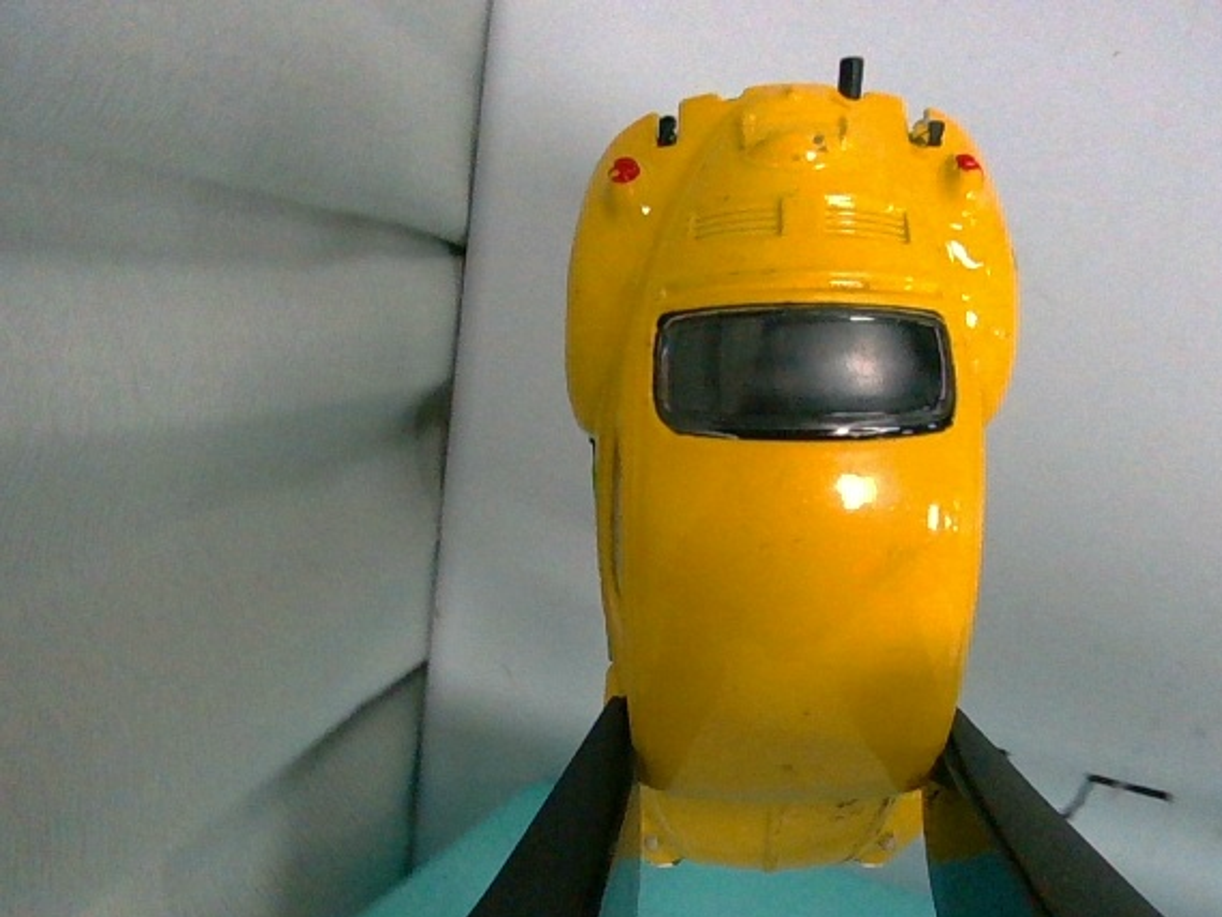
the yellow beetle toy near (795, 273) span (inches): 3
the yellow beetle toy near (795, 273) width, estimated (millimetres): 37
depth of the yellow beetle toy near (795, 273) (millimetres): 77
